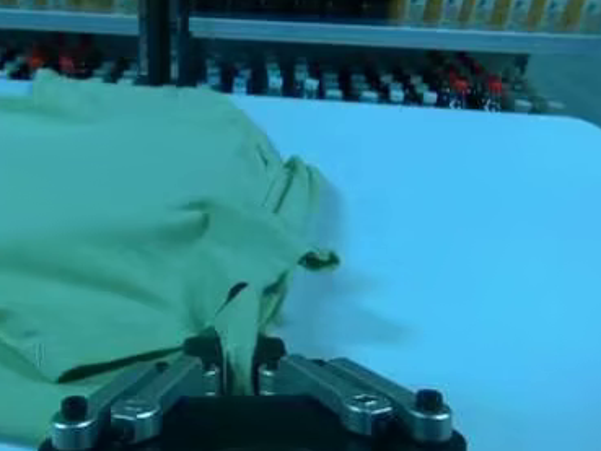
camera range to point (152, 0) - 104.9 centimetres
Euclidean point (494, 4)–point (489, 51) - 9.4 centimetres
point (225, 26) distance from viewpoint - 113.1 centimetres
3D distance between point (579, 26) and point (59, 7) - 111.4 centimetres
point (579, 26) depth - 124.2 centimetres
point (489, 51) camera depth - 122.9 centimetres
